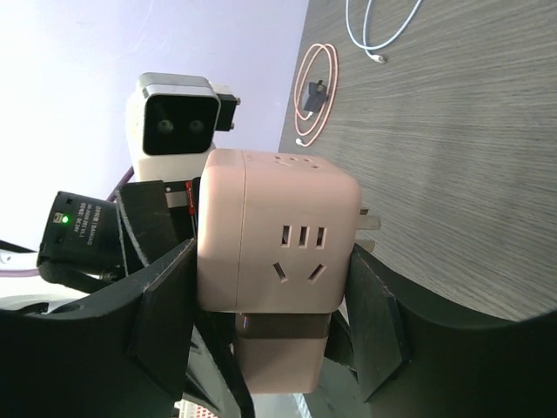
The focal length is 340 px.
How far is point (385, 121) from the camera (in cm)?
35.7
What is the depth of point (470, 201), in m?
0.239
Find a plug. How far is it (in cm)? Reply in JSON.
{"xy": [314, 99], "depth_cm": 51.0}
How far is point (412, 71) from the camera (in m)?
0.322
